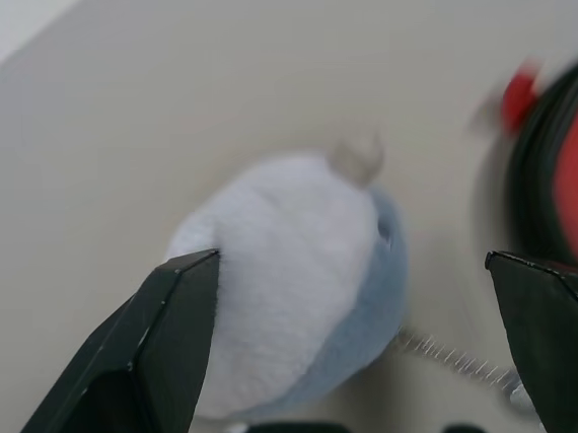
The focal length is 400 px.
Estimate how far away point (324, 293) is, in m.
0.100
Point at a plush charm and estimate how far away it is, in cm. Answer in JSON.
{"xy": [294, 319], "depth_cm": 9.7}
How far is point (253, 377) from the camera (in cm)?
9.7
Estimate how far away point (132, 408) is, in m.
0.061
